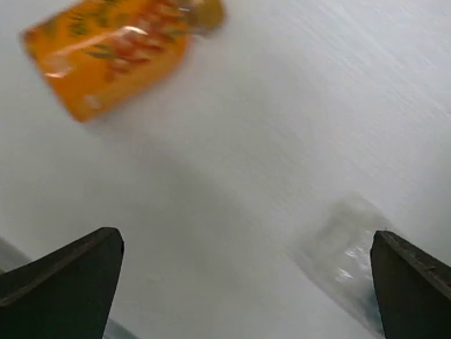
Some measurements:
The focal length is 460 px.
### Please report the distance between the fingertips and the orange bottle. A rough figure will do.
12 cm

